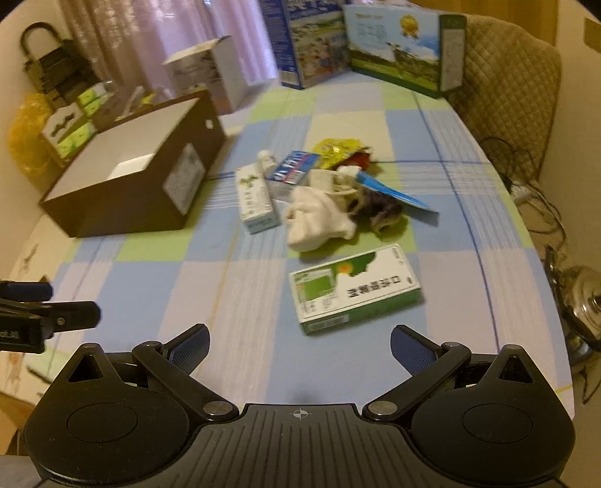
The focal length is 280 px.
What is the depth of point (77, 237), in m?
0.43
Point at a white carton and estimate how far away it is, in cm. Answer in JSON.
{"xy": [257, 214], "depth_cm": 32.5}
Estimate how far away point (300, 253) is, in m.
0.31
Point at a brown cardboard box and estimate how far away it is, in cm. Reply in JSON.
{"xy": [136, 176], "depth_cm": 28.9}
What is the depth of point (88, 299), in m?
0.34
